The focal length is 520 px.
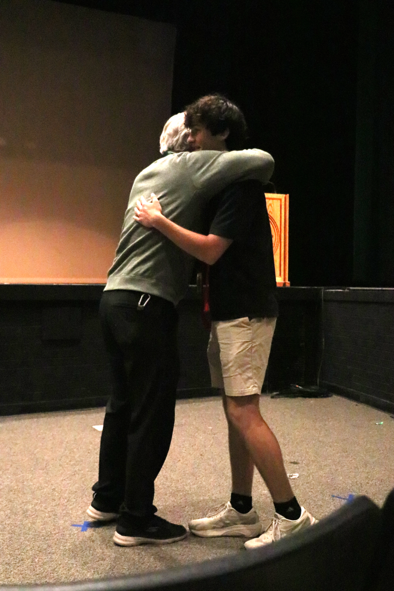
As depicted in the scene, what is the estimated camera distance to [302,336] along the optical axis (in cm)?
363

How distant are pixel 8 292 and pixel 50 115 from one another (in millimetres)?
2568

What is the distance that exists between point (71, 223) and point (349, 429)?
3300mm

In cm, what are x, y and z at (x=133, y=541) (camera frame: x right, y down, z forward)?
(-17, 67, 142)

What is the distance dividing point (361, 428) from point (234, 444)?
4.52ft

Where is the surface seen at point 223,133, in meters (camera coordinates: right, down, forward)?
(0.07, -0.45, 1.44)

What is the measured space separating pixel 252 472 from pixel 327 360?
211cm

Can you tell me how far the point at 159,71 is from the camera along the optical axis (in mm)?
5062

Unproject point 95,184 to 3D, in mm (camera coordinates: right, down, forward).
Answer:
(-969, -1059, 4992)

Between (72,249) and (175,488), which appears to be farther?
(72,249)

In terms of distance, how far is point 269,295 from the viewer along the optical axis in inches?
56.3

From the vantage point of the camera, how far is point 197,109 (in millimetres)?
1410

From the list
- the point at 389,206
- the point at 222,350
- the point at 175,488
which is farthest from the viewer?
the point at 389,206

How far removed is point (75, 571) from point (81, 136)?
4.29m

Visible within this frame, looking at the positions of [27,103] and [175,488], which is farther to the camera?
[27,103]

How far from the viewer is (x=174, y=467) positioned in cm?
208

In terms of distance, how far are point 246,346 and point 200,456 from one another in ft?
3.29

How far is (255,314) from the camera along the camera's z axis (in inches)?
54.7

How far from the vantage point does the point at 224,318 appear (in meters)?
1.40

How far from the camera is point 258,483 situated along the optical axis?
1911mm

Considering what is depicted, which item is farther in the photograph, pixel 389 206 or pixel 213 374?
pixel 389 206

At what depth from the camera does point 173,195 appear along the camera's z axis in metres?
1.42

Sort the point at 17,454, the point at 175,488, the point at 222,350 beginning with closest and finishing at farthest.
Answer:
1. the point at 222,350
2. the point at 175,488
3. the point at 17,454
